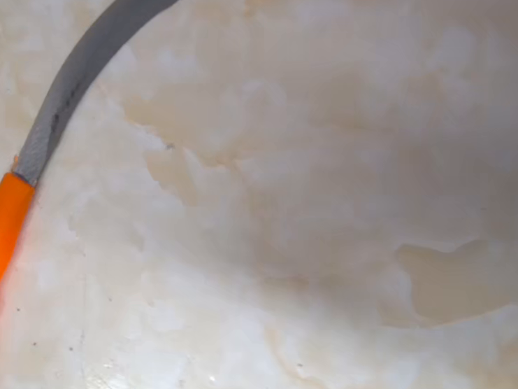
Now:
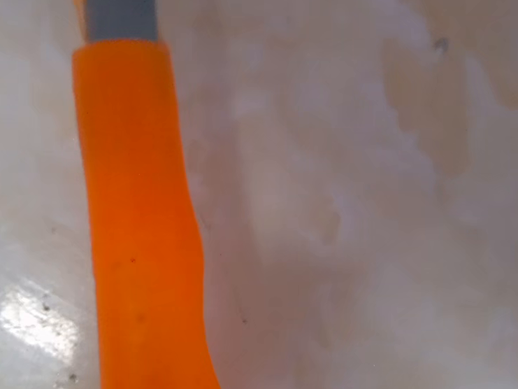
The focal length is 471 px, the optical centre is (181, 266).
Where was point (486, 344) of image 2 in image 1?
[236, 290]
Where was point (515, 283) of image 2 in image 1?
[242, 253]
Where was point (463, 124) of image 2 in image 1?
[191, 179]
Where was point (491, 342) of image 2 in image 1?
[239, 288]
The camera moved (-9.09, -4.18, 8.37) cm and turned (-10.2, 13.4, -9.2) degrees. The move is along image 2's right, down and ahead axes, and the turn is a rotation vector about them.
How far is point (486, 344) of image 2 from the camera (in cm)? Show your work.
In image 1: (236, 290)
Lens distortion: small, but non-square pixels can throw off triangulation
Depth by eye ≈ 10.7 cm
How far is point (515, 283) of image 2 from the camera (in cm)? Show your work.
In image 1: (242, 253)
Lens distortion: small
Without the rotation = (242, 253) rotated by (10.2, -13.4, 9.2) degrees = (140, 169)
Disparity in x = 140 - 515 = -375 px
Pixels from centre = 140 - 181 = -41 px
Depth = (focal length × move right - pixels from centre × move ahead) / disparity = (471 × (-9.09) - (-41) × 8.37) / (-375) = (-4281.39 - (-343.17)) / (-375) = -3938.22 / (-375) = 10.5 cm
